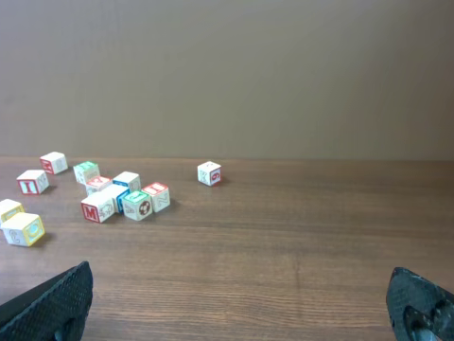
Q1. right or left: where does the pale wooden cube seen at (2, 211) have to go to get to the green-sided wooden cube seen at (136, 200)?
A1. right

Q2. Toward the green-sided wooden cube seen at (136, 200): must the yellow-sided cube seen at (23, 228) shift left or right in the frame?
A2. right

